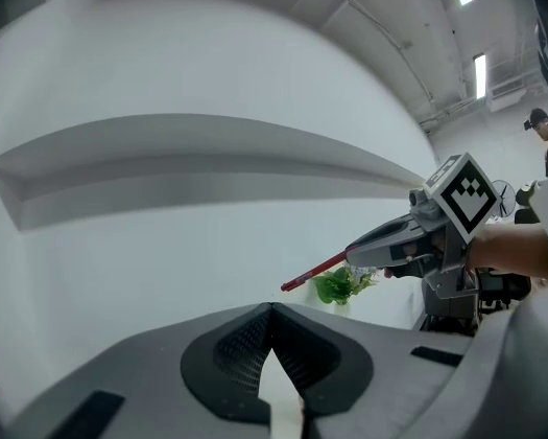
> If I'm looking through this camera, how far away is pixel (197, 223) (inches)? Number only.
15.3
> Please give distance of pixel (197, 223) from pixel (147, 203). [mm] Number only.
143
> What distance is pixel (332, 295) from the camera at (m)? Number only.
0.402
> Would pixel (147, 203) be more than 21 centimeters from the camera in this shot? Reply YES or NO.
YES
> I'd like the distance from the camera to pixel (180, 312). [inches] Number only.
12.7
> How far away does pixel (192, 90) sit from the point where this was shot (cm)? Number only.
27.1
